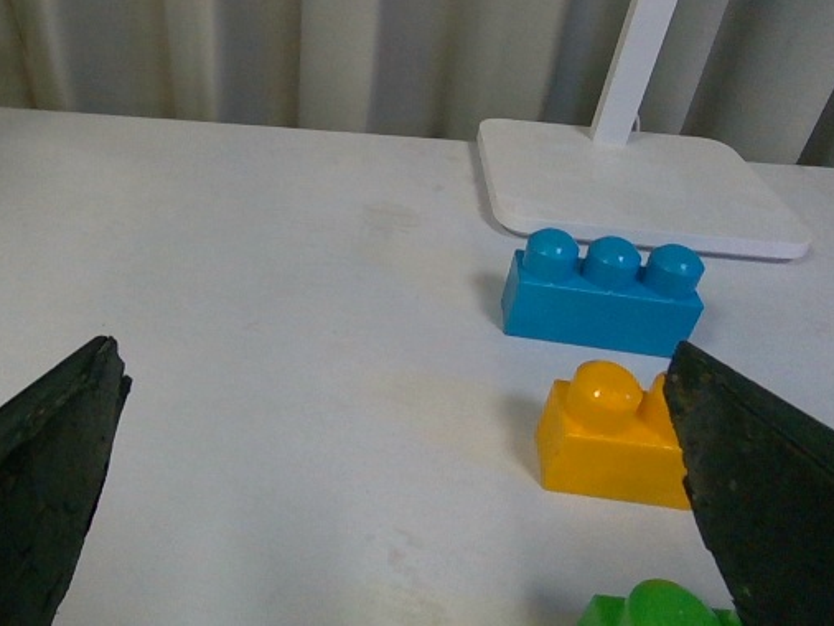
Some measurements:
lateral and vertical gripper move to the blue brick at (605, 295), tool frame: 136mm to the right, 128mm down
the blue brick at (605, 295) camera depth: 341mm
